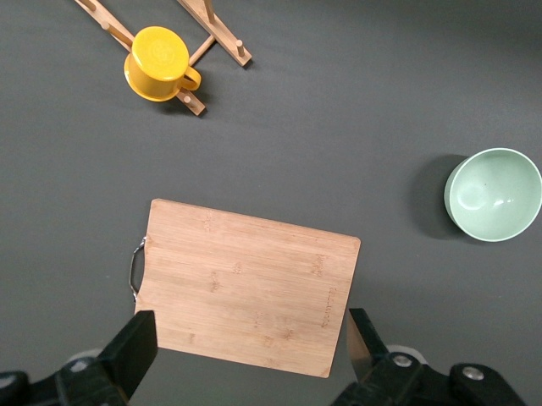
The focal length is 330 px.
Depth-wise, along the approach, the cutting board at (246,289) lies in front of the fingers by 356 millimeters.
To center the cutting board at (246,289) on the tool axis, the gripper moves 35 millimeters left and 103 millimeters down.
